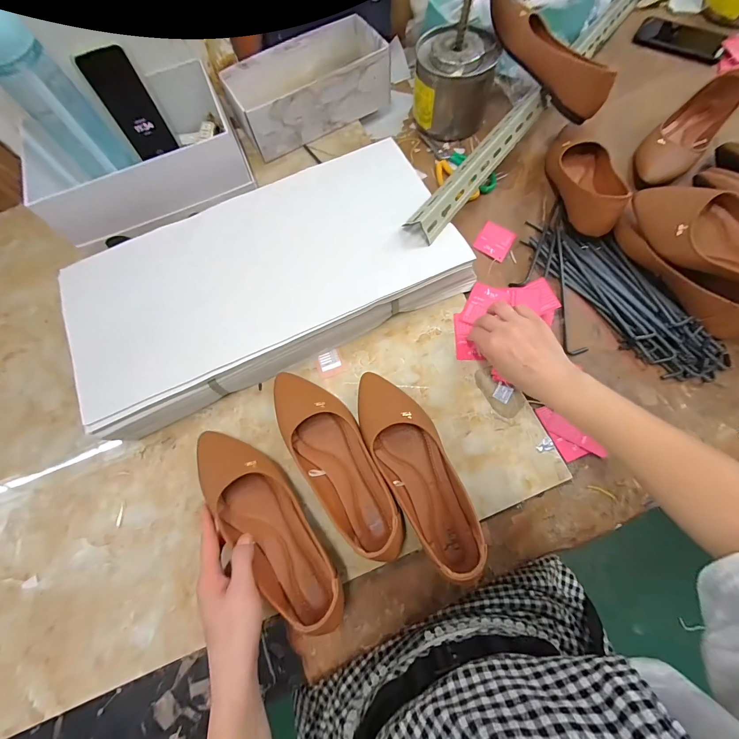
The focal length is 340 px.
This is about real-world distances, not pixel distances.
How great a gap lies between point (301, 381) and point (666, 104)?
2.814 ft

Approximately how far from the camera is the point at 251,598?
1.055 ft

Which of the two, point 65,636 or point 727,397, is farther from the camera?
point 727,397

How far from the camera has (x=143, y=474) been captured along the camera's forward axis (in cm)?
44.7

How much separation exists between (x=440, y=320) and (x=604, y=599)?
3.450 feet

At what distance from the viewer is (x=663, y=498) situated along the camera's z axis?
1.027 ft

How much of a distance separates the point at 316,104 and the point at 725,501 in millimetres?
755

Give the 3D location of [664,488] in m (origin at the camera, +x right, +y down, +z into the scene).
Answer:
(0.274, 0.110, 0.312)

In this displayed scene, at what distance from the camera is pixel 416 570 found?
401mm

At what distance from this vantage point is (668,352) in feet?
1.52

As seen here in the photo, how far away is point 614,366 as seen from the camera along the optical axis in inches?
18.26

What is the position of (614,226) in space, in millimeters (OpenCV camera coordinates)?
(377, -221, 517)

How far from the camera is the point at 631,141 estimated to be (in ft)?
2.11

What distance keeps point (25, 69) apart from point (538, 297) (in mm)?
773

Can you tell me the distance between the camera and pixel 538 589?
1.441 ft

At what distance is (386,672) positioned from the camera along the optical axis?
0.37m

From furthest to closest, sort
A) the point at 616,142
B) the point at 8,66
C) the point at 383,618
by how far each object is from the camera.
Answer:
the point at 616,142
the point at 8,66
the point at 383,618

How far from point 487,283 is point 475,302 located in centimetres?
4.3

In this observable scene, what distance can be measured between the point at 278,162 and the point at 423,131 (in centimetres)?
28.2

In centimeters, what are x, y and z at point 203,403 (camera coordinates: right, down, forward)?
(-23.3, 4.8, 47.2)

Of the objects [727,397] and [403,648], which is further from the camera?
[727,397]

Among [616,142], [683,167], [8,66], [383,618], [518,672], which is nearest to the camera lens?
[518,672]

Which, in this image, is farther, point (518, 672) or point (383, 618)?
point (383, 618)
